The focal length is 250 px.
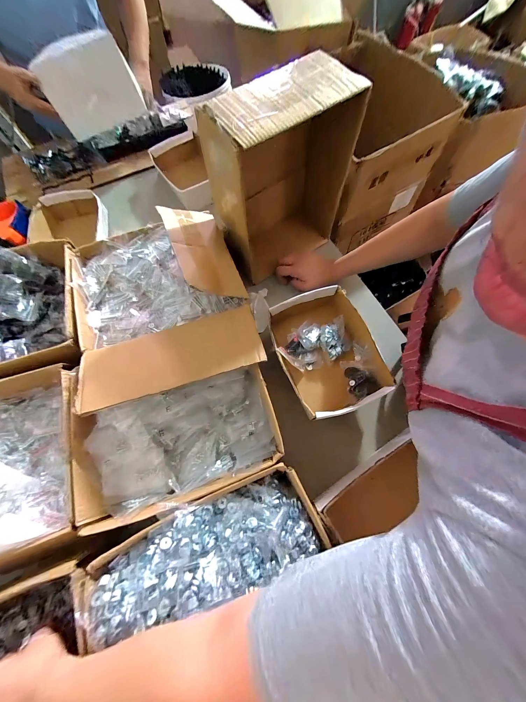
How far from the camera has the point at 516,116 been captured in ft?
2.401

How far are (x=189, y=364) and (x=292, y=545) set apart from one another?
29.1 cm

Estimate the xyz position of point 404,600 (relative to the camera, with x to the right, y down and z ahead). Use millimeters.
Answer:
(79, 139, 138)

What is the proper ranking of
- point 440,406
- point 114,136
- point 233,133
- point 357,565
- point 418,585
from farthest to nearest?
point 114,136, point 233,133, point 440,406, point 357,565, point 418,585

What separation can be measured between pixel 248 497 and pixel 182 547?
0.336 ft

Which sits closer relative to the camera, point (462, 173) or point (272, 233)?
point (272, 233)

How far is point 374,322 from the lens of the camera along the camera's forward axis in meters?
0.608

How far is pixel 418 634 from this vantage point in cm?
12.6

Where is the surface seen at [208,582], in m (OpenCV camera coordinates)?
(-0.068, 0.287, 0.304)

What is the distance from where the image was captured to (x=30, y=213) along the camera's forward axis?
662mm

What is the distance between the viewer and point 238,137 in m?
0.335

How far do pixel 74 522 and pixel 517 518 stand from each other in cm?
47.7

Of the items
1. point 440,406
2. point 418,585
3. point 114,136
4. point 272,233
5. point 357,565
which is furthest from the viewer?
point 114,136

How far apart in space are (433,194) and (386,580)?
1135 mm

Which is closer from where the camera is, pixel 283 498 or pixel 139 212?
pixel 283 498

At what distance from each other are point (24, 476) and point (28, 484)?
14 millimetres

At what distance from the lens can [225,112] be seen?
34.9cm

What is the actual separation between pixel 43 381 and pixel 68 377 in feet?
0.273

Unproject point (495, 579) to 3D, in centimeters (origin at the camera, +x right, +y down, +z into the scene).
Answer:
(10.7, 10.5, 11.3)

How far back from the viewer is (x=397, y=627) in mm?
134

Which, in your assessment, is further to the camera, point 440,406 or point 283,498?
point 283,498

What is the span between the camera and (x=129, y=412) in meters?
0.418

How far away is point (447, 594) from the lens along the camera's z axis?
4.89 inches
